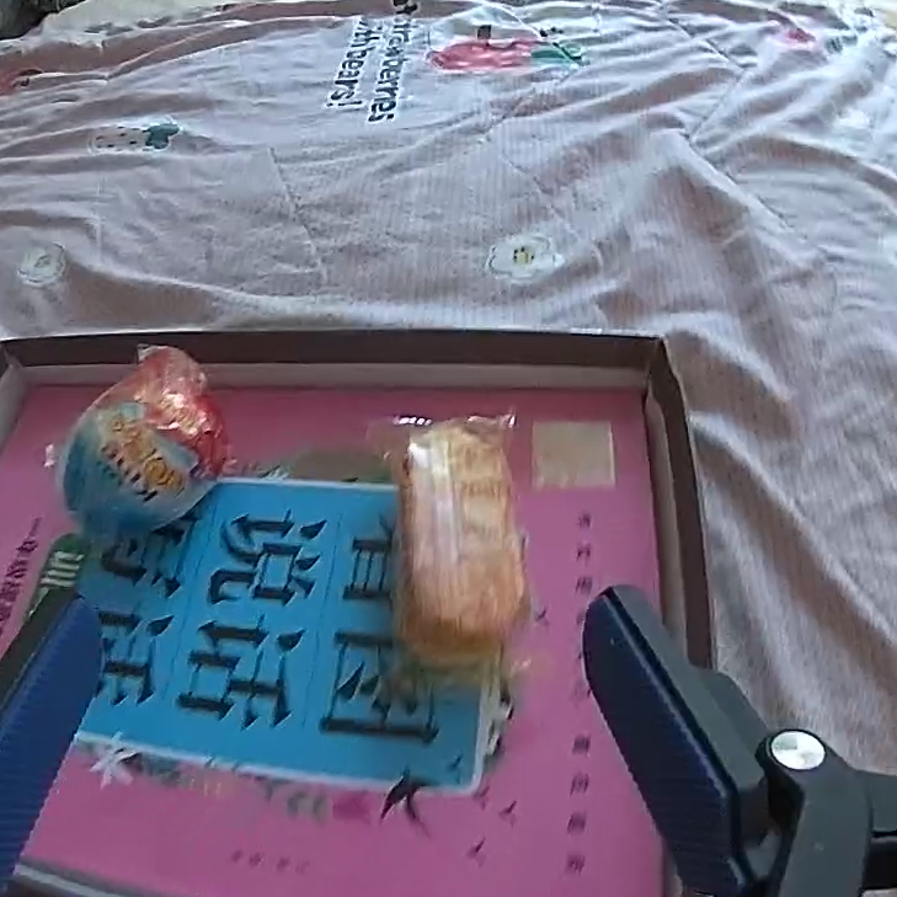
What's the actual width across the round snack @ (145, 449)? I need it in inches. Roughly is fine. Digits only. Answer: 3
